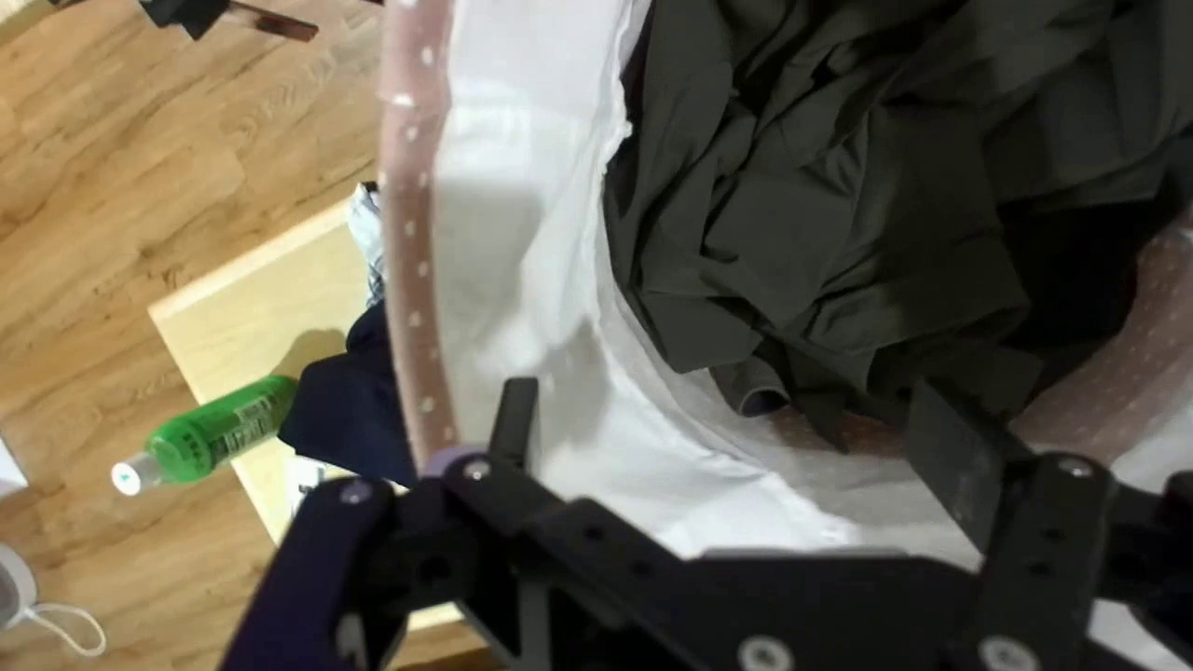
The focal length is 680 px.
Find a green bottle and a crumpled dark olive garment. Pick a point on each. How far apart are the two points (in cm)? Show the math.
Green bottle: at (218, 430), depth ≈ 67.7 cm
Crumpled dark olive garment: at (819, 213), depth ≈ 41.6 cm
Difference in the image plane ≈ 53.8 cm
Depth difference = 67.7 - 41.6 = 26.1 cm
Straight-line distance = √(difference in the image plane² + depth difference²) = √(53.8² + 26.1²) = 59.8 cm
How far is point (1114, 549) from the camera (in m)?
0.112
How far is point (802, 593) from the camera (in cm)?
8.9
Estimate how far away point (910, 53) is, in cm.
39.2
